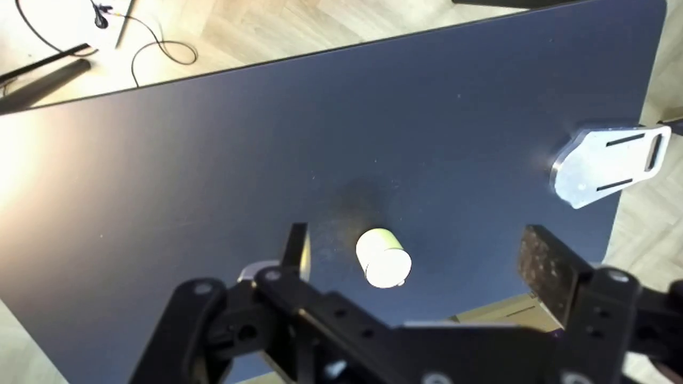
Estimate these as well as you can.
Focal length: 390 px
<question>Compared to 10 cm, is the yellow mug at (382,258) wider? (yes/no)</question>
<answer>No</answer>
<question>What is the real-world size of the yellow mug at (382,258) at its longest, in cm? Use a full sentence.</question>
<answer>In real life, the yellow mug at (382,258) is about 12 cm long.</answer>
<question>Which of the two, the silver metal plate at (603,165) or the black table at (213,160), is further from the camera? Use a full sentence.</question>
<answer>Of the silver metal plate at (603,165) and the black table at (213,160), the one with the larger depth is the silver metal plate.</answer>
